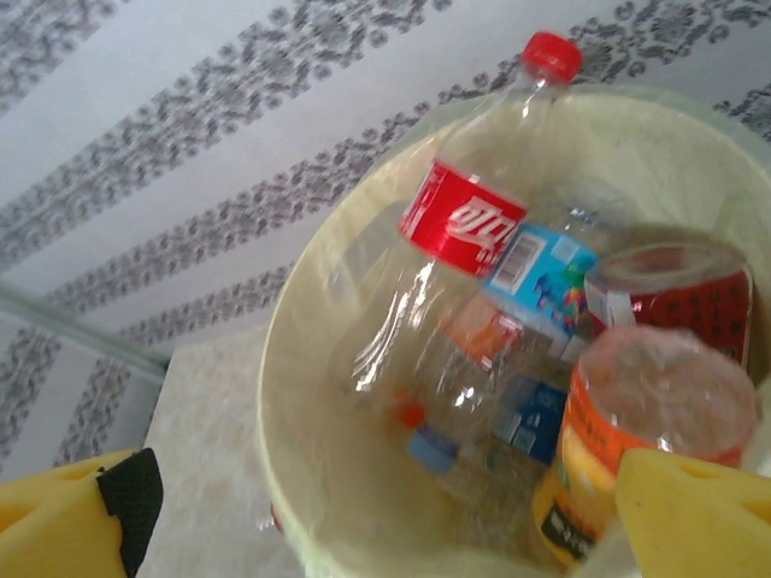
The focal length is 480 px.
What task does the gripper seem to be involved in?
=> Handling empty drink containers in a bin
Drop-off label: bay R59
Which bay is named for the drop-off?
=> R59
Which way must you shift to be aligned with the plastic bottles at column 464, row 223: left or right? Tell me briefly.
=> Right, no doubt.
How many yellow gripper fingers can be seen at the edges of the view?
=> Two
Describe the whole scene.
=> A round, pale bin with a thin plastic liner holds several empty plastic bottles and other containers, including a tall clear bottle with a red label. The bin stands on a light floor next to a wall with grey floral stripes. Yellow gripper fingers show at the lower left and lower right.
